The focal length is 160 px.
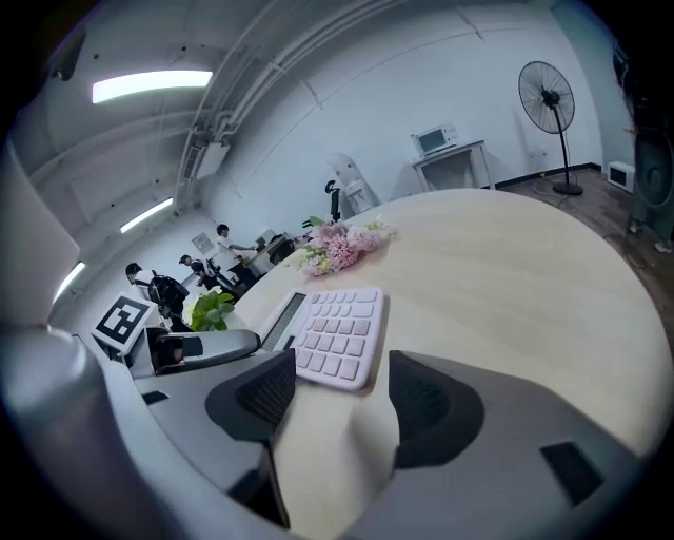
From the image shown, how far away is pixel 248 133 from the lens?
234.7cm

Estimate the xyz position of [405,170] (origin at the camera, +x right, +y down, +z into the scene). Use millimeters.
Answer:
(989, -1529, 2071)

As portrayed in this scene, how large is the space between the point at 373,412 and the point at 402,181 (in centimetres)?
274.4

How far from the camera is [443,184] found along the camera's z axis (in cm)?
194.6

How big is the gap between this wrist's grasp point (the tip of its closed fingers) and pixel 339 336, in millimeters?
58

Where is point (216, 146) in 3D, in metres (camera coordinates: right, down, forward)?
(-2.353, -2.383, 2.090)

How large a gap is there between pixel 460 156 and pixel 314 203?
254.2 centimetres

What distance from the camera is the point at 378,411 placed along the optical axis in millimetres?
102

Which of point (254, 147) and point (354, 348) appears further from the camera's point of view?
point (254, 147)

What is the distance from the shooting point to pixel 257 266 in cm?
472.1

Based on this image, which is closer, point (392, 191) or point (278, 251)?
point (392, 191)

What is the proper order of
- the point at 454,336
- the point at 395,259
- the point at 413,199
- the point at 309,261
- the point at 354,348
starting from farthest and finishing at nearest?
the point at 413,199
the point at 309,261
the point at 395,259
the point at 354,348
the point at 454,336

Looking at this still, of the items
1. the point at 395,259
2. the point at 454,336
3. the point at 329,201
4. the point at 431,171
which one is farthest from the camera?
the point at 329,201

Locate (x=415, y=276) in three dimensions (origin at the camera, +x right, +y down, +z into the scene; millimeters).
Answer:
(100, 7, 201)

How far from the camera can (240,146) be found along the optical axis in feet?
8.377

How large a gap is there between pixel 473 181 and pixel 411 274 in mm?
2731

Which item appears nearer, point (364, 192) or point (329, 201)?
point (364, 192)

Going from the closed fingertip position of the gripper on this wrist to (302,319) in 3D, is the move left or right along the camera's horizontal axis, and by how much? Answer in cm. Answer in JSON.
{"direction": "left", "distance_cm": 4.4}

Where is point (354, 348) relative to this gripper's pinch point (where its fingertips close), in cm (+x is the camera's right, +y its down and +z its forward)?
(2.0, 2.1, 3.8)

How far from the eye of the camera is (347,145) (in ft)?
6.915

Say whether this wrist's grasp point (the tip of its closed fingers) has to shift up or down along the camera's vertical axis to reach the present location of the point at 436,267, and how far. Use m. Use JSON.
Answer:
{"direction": "up", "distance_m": 0.059}

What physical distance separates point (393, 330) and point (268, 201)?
3842mm

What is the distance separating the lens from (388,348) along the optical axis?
146 millimetres

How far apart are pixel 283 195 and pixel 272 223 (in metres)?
0.807

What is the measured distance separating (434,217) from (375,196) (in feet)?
8.181

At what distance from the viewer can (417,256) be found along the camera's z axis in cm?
23.1

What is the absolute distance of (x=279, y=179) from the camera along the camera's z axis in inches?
110.71
